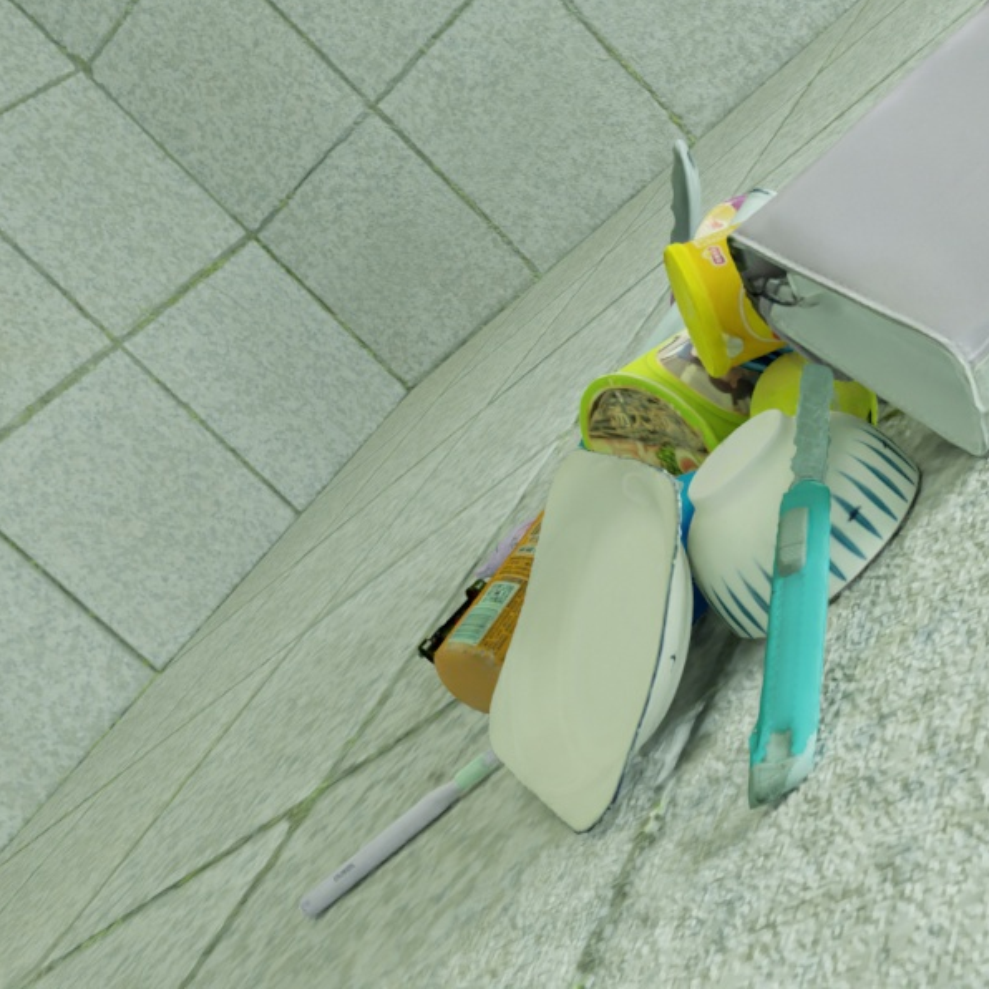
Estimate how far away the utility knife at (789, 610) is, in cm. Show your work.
Opposite edges: (831, 372), (775, 801)
Actual span parallel to the image plane ≈ 17.6 cm
Apparent span = √((831 - 775)² + (801 - 372)²) = 433 px
Focal length ≈ 1520 px
Depth = focal length · actual span / apparent span = 1520 · 17.6 / 433 = 61.8 cm
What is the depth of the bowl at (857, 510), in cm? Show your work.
Opposite edges: (710, 608), (883, 434)
Actual span parallel to the image plane ≈ 11.4 cm
Apparent span = √((883 - 710)² + (608 - 434)²) = 245 px
Depth = focal length · actual span / apparent span = 1520 · 11.4 / 245 = 70.7 cm
